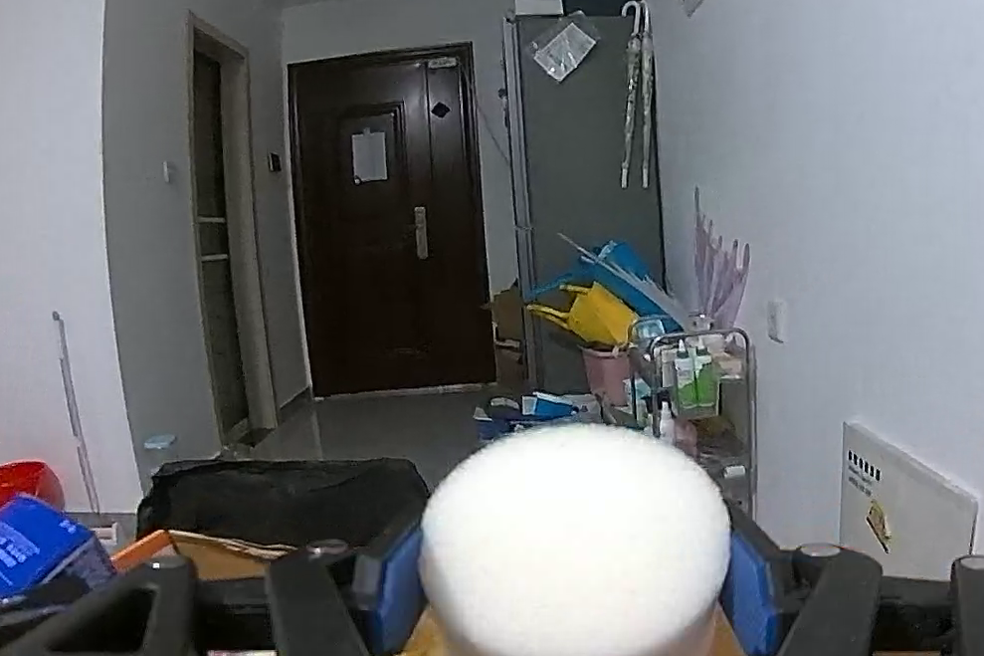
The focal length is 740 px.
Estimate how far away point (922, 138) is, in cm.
92.9
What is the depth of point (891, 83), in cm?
98.6
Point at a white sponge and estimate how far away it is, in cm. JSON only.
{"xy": [574, 579], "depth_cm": 10.2}
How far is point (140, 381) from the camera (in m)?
2.412
